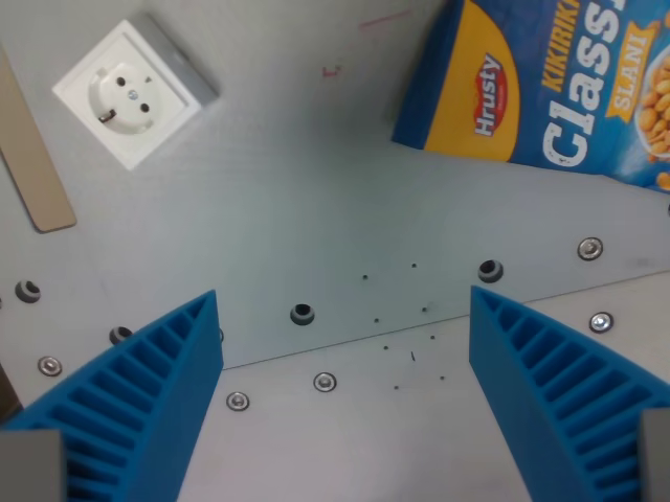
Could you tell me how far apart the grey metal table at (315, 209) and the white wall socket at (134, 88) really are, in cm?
13.6 cm

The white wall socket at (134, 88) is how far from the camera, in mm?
368 mm

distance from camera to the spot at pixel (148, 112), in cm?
37.2 cm

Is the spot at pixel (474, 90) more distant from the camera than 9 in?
yes

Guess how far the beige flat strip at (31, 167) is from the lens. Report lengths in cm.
42.0 cm

